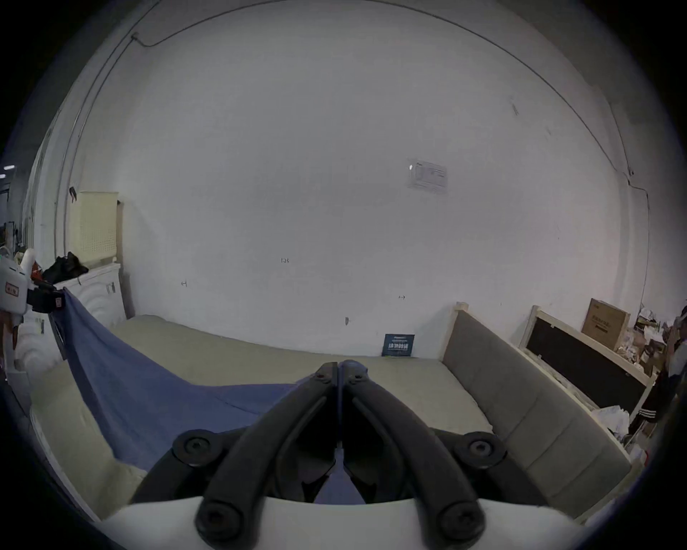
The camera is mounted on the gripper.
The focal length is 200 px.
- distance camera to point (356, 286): 40 inches
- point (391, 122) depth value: 32 inches
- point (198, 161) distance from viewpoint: 32 inches
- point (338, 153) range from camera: 34 inches
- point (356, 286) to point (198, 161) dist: 44 inches
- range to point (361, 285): 40 inches
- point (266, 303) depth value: 39 inches
